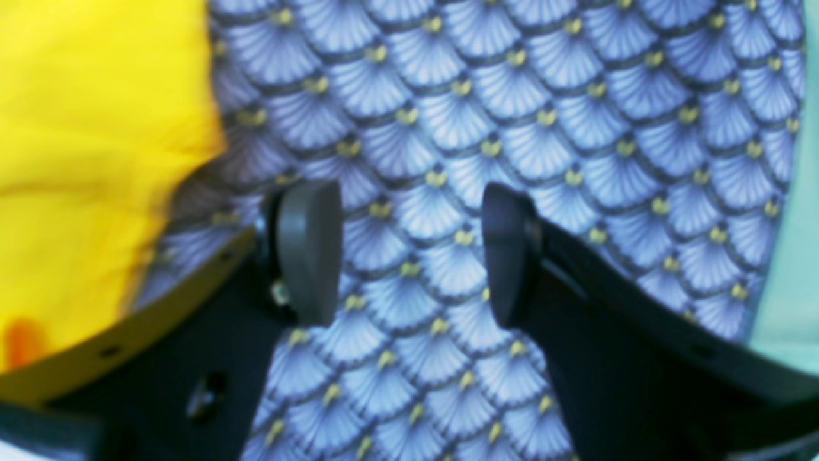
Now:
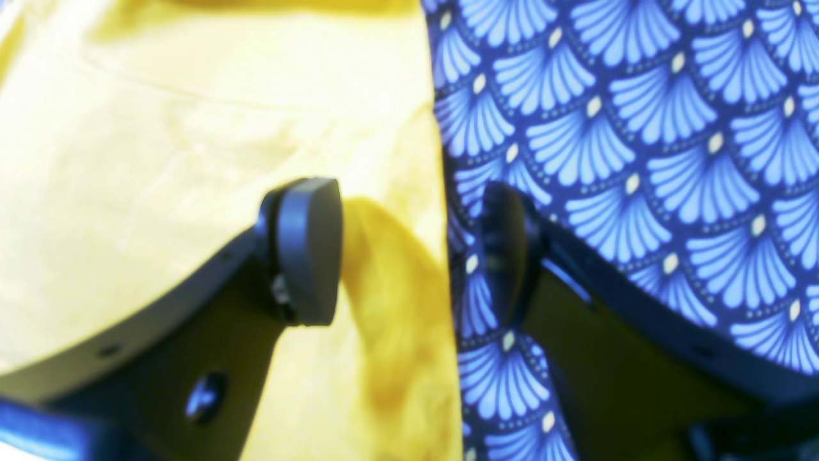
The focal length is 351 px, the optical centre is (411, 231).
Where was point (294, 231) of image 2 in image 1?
moved
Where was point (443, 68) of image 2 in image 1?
out of view
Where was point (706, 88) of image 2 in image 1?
out of view
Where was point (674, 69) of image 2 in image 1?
out of view
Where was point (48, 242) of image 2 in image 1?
out of view
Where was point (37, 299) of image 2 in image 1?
out of view
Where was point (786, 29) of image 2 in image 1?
out of view
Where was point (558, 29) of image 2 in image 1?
out of view
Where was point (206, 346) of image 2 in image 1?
on the gripper
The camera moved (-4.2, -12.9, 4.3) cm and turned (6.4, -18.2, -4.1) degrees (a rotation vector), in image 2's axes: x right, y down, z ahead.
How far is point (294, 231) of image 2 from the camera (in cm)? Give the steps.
In image 1: it moved, so can't triangulate
Depth by eye: about 7.8 cm
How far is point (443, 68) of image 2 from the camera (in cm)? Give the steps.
In image 1: out of view, so can't triangulate
Depth by eye: about 12.1 cm
